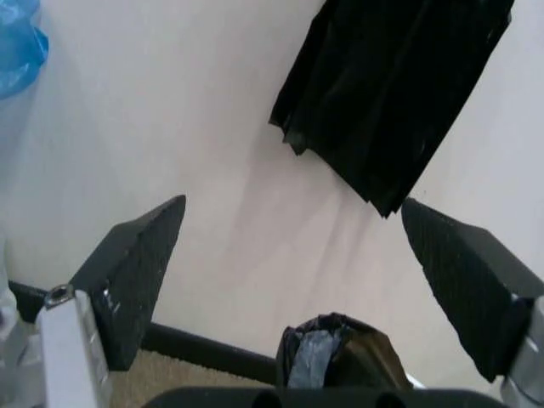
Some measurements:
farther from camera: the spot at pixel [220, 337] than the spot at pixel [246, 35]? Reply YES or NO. YES.
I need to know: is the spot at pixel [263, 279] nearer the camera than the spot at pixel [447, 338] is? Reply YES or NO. YES.
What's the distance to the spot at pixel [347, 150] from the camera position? Roughly 457 mm.
